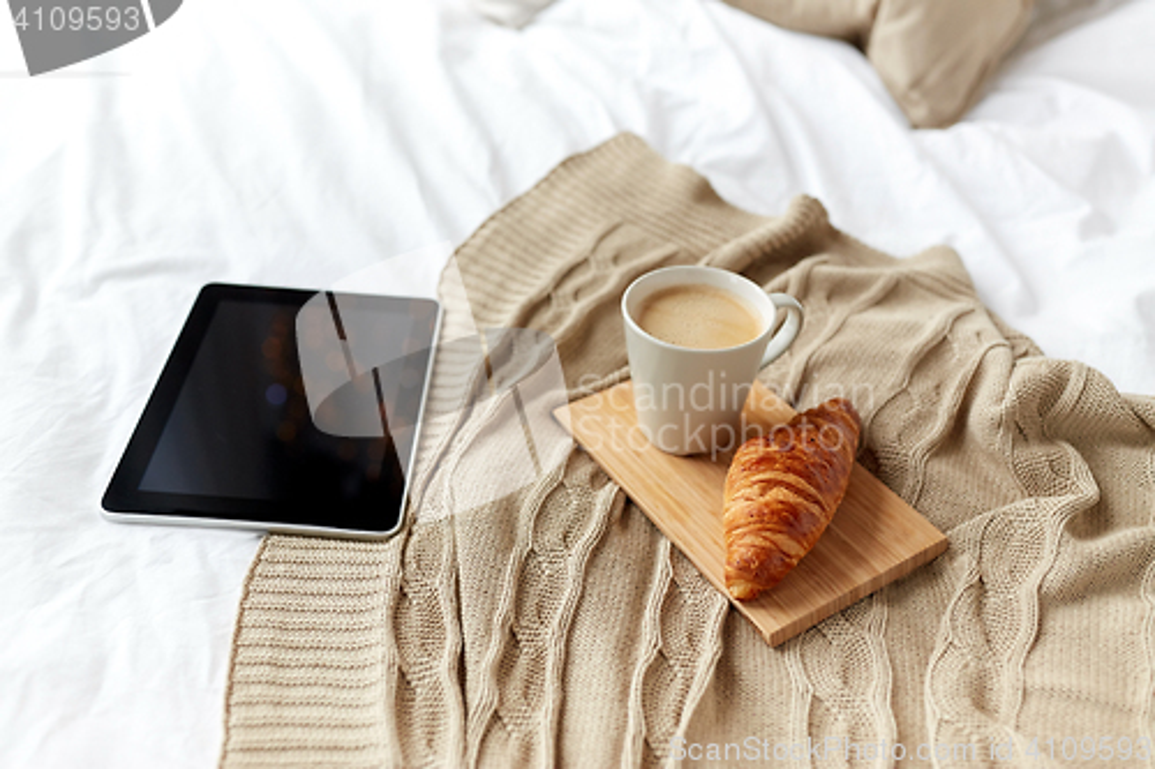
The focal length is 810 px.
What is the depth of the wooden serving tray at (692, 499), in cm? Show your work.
Edges: (618, 383), (838, 613)
Physical size ≈ 22.2 cm
Size in the image = √((838 - 618)² + (613 - 383)²) = 318 px
Distance from the camera = focal length × physical size / size in the image = 810 × 22.2 / 318 = 56.5 cm
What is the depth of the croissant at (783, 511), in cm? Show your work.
Edges: (807, 409), (753, 600)
Physical size ≈ 12.8 cm
Size in the image = √((807 - 753)² + (600 - 409)²) = 198 px
Distance from the camera = focal length × physical size / size in the image = 810 × 12.8 / 198 = 52.4 cm
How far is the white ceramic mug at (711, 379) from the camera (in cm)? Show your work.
Edges: (707, 266), (707, 453)
Physical size ≈ 13.6 cm
Size in the image = 453 - 266 = 187 px
Distance from the camera = focal length × physical size / size in the image = 810 × 13.6 / 187 = 58.9 cm
